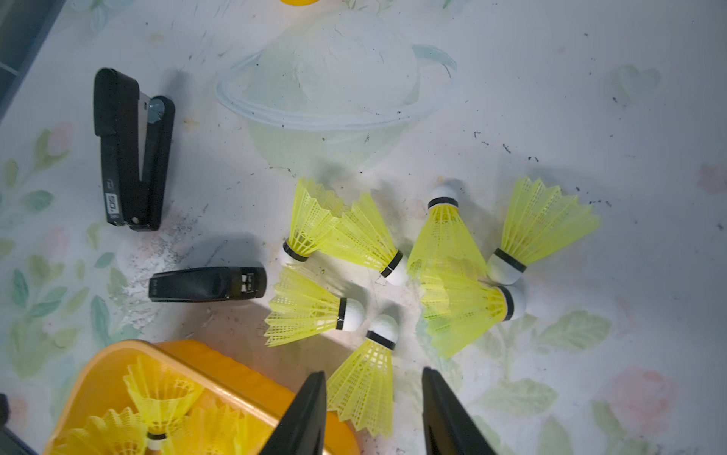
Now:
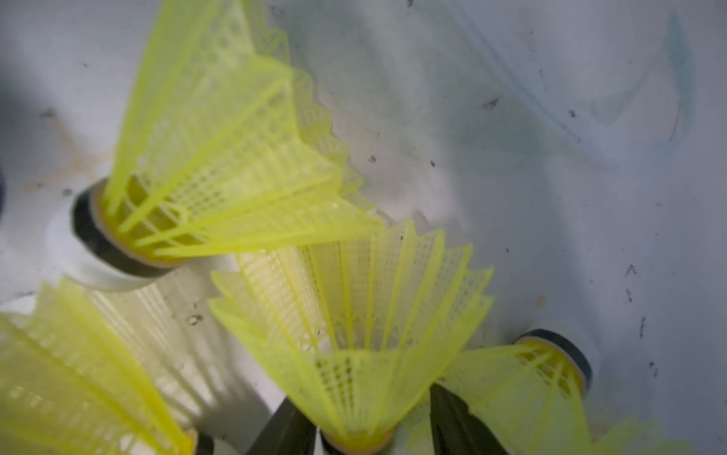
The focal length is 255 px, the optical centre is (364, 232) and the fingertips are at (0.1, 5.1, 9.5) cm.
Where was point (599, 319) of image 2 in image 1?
[477, 163]
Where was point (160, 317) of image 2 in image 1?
[313, 277]
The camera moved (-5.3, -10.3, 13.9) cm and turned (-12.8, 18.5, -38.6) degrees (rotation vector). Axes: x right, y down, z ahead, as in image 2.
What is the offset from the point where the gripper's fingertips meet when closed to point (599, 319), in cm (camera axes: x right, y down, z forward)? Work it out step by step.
Match in image 1: (477, 163)
Lens distortion: small
Corrected for the turn = (477, 163) rotated by (12.8, -18.5, 38.6) degrees = (431, 170)
Shift in x = 431 − 599 = -168 px
Pixels from centre = 431 − 364 = 67 px
Depth = (focal length × move right − pixels from centre × move ahead) ÷ shift = (255 × (-5.3) − 67 × 13.9) ÷ (-168) = (-1351.5 − 931.3) ÷ (-168) = -2282.8 ÷ (-168) = 13.6 cm
Right of the camera ≈ 12.6 cm
Down from the camera ≈ 4.3 cm
From the fingertips = (right, down, depth) − fingertips = (12.6, 4.3, 13.6) − (0.1, 5.1, 9.5) = (12.5, -0.8, 4.1) cm
Is that point where the fingertips would close? no
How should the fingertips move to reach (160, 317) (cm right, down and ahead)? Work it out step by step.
Match in image 1: (313, 277)
Lens distortion: small
Corrected for the turn = (313, 277) rotated by (12.8, -18.5, 38.6) degrees = (224, 149)
Shift in y = 149 − 317 = -168 px
Pixels from centre = 149 − 232 = -83 px
Depth = (focal length × move down − pixels from centre × move ahead) ÷ shift = (255 × (-10.3) − (-83) × 13.9) ÷ (-168) = (-2626.5 − (-1153.7)) ÷ (-168) = -1472.8 ÷ (-168) = 8.8 cm
Right of the camera ≈ -7.1 cm
Down from the camera ≈ 2.7 cm
From the fingertips = (right, down, depth) − fingertips = (-7.1, 2.7, 8.8) − (0.1, 5.1, 9.5) = (-7.2, -2.4, -0.7) cm
Is that point where the fingertips would close? no
